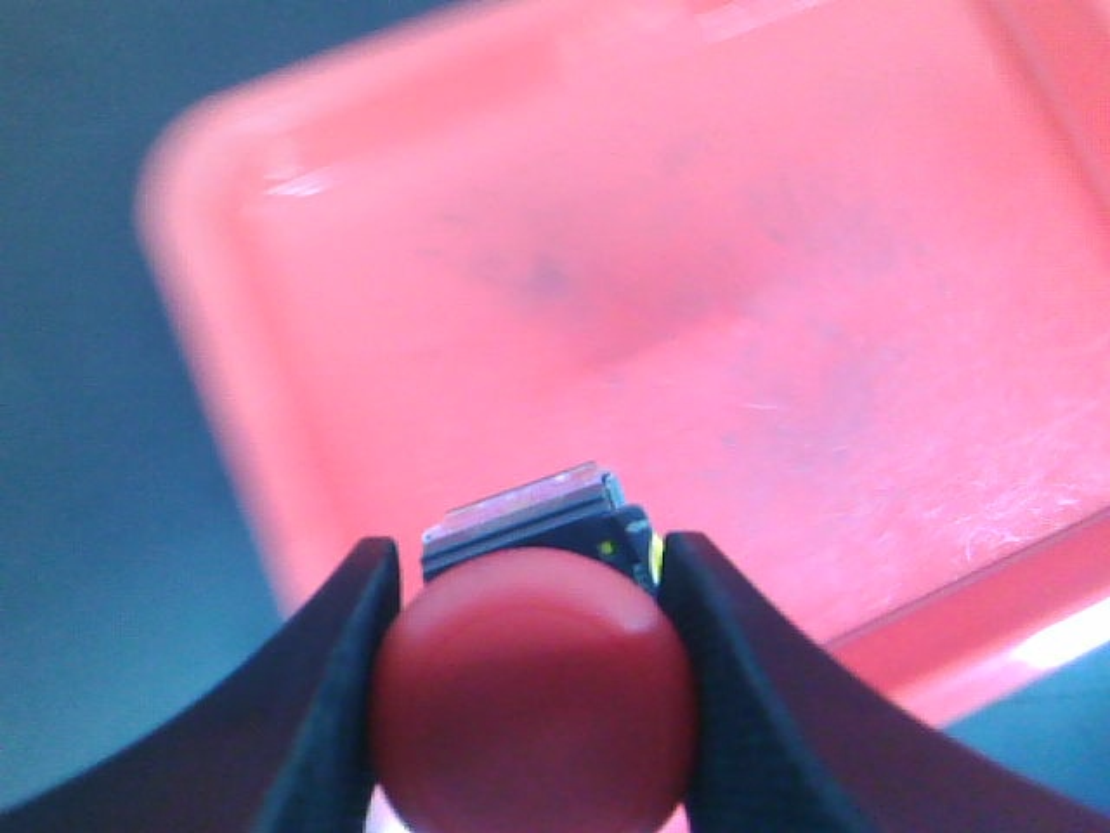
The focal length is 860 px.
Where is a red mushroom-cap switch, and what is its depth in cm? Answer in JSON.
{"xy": [533, 695], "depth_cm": 8.9}
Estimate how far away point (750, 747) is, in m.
0.071
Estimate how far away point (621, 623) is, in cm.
9.3
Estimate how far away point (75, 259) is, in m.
0.292
